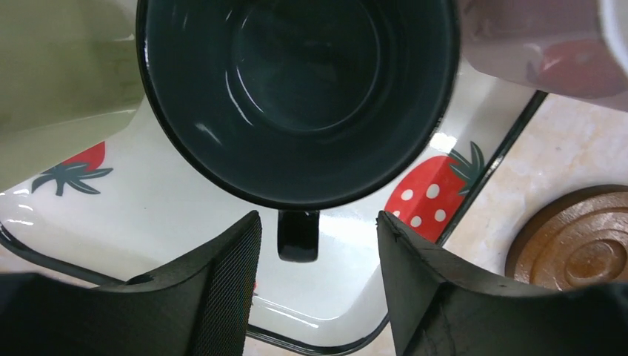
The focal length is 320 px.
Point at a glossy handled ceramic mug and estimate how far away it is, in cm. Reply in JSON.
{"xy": [299, 87], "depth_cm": 16.5}
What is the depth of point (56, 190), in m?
0.20
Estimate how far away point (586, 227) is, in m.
0.20
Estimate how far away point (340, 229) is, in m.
0.21
